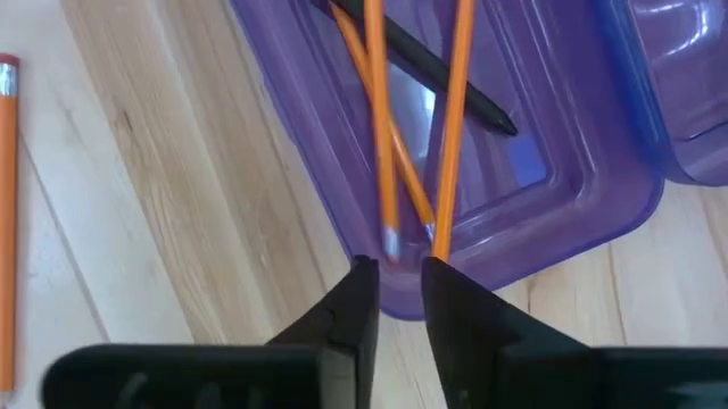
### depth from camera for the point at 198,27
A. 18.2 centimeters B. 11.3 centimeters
A. 18.2 centimeters

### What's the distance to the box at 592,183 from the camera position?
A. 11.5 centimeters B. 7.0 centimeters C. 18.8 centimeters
C. 18.8 centimeters

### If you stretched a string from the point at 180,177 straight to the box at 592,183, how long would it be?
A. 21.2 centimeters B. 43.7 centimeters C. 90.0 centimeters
A. 21.2 centimeters

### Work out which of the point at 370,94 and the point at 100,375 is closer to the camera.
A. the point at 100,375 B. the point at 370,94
A. the point at 100,375

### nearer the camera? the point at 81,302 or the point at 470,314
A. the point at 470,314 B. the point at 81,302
A. the point at 470,314

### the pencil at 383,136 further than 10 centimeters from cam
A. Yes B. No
A. Yes

